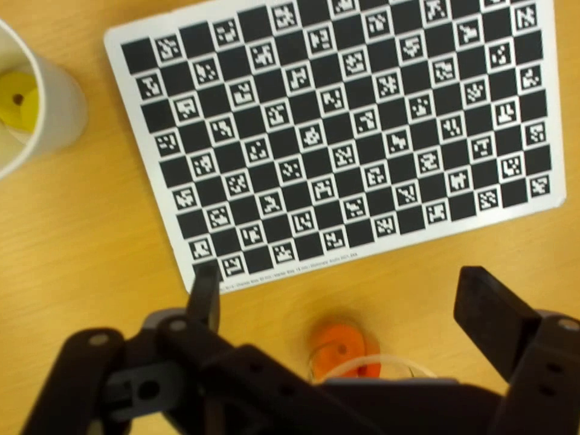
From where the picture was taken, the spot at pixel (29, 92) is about 28.8 cm away.
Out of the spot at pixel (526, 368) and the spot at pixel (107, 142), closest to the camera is the spot at pixel (526, 368).
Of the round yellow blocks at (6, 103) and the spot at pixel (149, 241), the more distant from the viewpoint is the spot at pixel (149, 241).
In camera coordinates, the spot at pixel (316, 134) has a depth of 31.9 cm.
